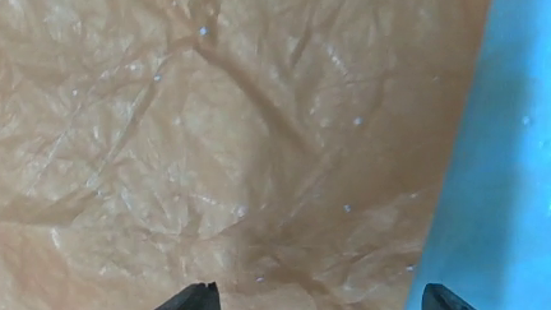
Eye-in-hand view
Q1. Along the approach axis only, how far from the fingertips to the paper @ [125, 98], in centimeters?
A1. Approx. 3.9cm

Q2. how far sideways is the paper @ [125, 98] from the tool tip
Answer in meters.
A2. 0.051m to the left

